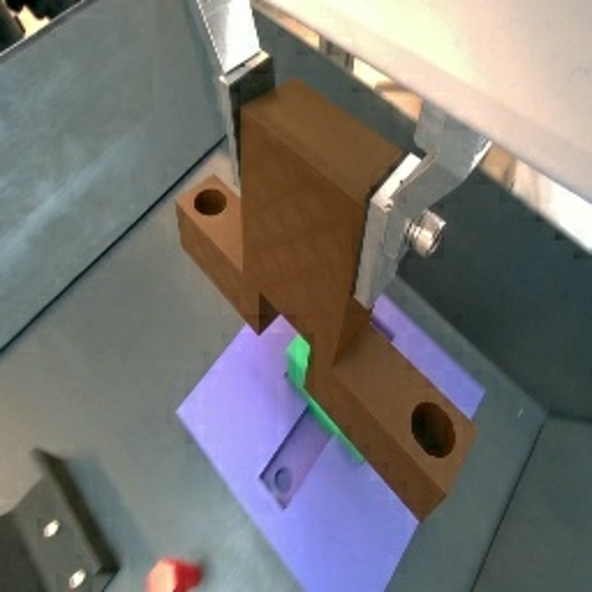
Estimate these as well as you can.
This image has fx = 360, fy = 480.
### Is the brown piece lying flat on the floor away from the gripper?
No, it is held between the gripper's metal fingers.

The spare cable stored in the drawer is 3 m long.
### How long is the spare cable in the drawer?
The spare cable is 3 m long.

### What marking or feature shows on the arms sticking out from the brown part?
Round dark holes

### does pixel (x=93, y=493) exceed 0.9 m in distance from the camera
Return a boolean.
False

### Pixel (x=26, y=313) further away than pixel (x=394, y=61)? Return a boolean.
True

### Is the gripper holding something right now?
Yes, a brown block.

### Measured from the camera, is pixel (x=428, y=58) farther than the point located at (x=301, y=419)? Return a boolean.
False

